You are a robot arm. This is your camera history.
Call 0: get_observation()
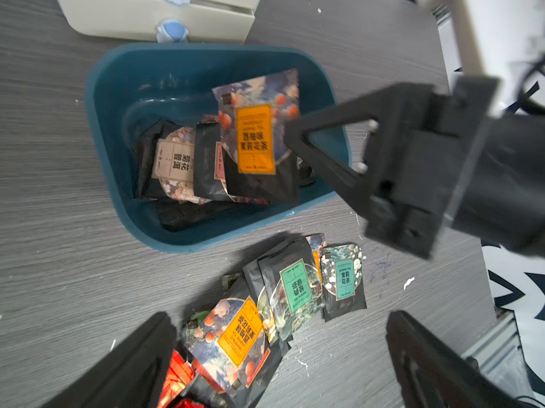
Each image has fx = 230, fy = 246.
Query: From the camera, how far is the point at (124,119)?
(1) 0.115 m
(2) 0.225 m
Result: 2
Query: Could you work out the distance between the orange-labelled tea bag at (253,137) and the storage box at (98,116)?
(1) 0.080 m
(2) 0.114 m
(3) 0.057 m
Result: 2
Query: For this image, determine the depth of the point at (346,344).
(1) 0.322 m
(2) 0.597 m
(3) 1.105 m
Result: 1
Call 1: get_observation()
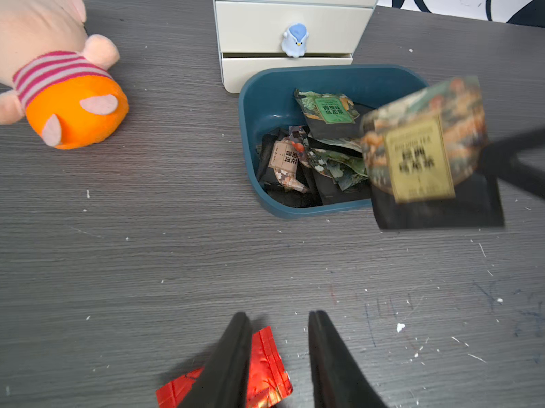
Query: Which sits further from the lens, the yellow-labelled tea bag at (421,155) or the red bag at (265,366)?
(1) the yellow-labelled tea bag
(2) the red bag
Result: 2
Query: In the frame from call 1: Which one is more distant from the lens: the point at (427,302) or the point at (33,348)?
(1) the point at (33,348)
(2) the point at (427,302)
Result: 2
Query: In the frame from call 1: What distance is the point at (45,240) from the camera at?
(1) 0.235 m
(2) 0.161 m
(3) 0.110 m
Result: 1
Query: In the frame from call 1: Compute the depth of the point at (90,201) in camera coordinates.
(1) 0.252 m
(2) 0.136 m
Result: 1
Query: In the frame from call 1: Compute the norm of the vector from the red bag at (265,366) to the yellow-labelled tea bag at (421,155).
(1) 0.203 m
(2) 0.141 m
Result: 1
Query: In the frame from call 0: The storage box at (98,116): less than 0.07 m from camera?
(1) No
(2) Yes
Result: 1
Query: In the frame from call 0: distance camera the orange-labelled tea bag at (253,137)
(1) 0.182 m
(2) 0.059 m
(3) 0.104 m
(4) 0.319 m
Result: 1
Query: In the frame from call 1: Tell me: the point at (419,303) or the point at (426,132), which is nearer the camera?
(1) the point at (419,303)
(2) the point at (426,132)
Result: 2
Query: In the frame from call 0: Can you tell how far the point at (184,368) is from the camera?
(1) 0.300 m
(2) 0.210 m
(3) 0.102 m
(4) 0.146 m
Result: 2
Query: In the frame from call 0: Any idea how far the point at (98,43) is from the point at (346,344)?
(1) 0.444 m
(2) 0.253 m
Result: 1
